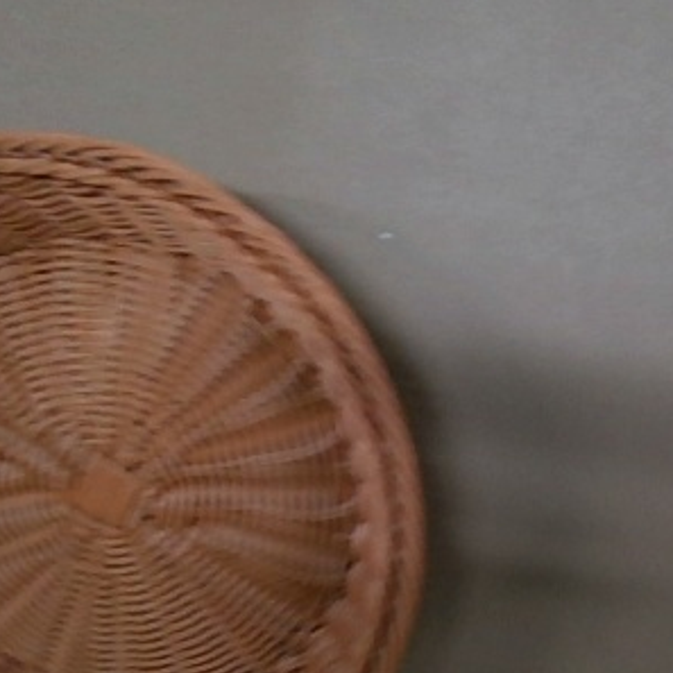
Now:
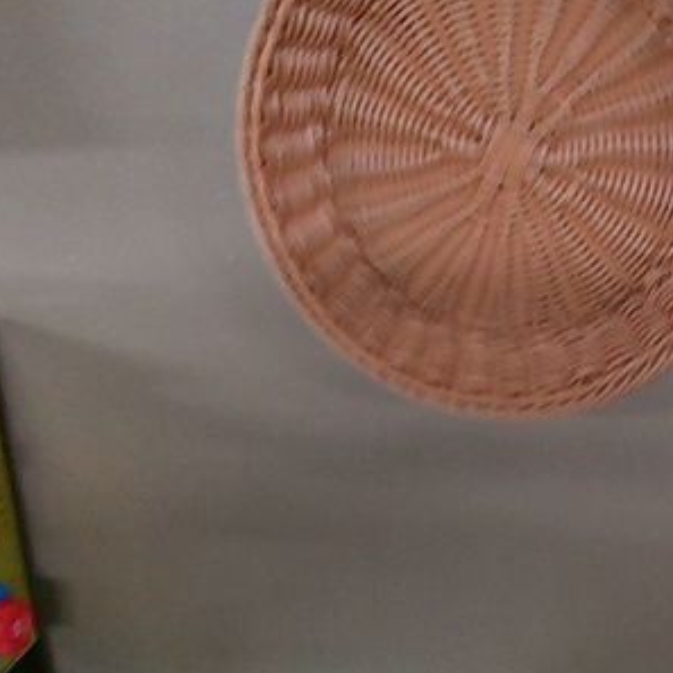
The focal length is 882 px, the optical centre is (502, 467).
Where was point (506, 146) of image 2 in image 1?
[102, 482]
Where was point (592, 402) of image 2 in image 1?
out of view
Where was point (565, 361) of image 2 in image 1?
out of view
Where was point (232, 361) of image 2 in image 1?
out of view
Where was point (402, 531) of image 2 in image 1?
out of view
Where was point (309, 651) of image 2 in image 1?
out of view
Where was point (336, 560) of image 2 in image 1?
out of view
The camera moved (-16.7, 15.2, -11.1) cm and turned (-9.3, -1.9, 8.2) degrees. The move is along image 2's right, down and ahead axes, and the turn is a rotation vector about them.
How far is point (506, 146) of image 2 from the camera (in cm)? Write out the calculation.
In image 1: (102, 482)
Lens distortion: small
Without the rotation = (102, 482) rotated by (9.3, 1.9, -8.2) degrees = (131, 394)
Shift in x = 131 - 506 = -375 px
Pixels from centre = 131 - 502 = -371 px
Depth = (focal length * move right - pixels from centre * move ahead) / shift = (882 * (-16.7) - (-371) * (-11.1)) / (-375) = (-14729.4 - 4118.1) / (-375) = -18847.5 / (-375) = 50.3 cm
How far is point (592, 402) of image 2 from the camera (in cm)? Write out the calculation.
In image 1: out of view, so can't triangulate
Estimated depth: about 52.0 cm
